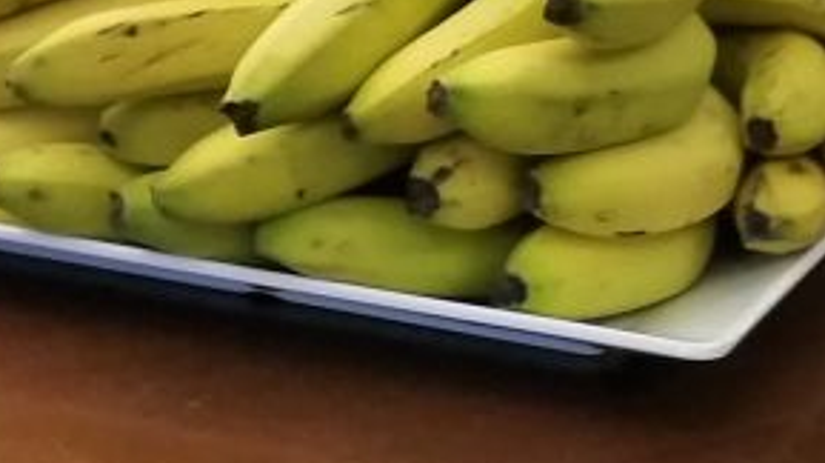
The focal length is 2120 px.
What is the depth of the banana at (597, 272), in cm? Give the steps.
Edges: (503, 274), (707, 267)
Real span: about 6.1 cm
Span in the image = sqrt((707 - 503)^2 + (274 - 267)^2) = 204 px
Depth = focal length * real span / span in the image = 2120 * 6.1 / 204 = 63.4 cm
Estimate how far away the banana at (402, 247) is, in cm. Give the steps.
Edges: (256, 229), (503, 272)
Real span: about 7.7 cm
Span in the image = sqrt((503 - 256)^2 + (272 - 229)^2) = 251 px
Depth = focal length * real span / span in the image = 2120 * 7.7 / 251 = 65.0 cm
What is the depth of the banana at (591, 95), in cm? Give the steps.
Edges: (429, 106), (716, 63)
Real span: about 8.4 cm
Span in the image = sqrt((716 - 429)^2 + (106 - 63)^2) = 290 px
Depth = focal length * real span / span in the image = 2120 * 8.4 / 290 = 61.4 cm
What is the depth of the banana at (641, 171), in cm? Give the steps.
Edges: (533, 213), (739, 121)
Real span: about 6.7 cm
Span in the image = sqrt((739 - 533)^2 + (213 - 121)^2) = 226 px
Depth = focal length * real span / span in the image = 2120 * 6.7 / 226 = 62.8 cm
